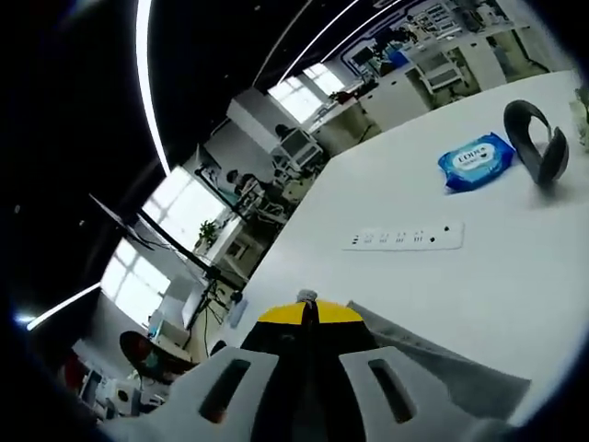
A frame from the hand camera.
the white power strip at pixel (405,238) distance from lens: 0.3 m
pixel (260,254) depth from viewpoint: 3.0 m
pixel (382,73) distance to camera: 2.4 m
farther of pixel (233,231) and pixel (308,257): Pixel (233,231)
